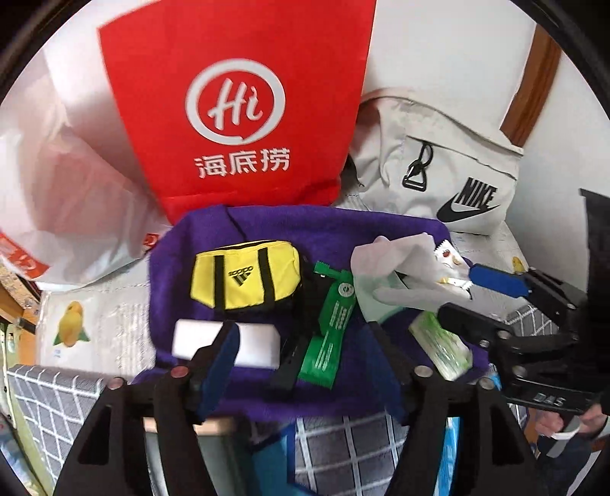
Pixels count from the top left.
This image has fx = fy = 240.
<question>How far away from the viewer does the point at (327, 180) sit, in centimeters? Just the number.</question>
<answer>25.5</answer>
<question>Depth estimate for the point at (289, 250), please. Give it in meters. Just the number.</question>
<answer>0.229</answer>
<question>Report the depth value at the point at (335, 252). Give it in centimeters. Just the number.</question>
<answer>27.1</answer>
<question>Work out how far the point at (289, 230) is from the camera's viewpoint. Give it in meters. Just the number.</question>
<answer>0.269</answer>
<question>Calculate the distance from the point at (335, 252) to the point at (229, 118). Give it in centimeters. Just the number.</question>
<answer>18.3</answer>
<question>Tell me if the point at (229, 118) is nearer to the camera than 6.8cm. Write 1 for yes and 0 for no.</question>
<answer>0</answer>
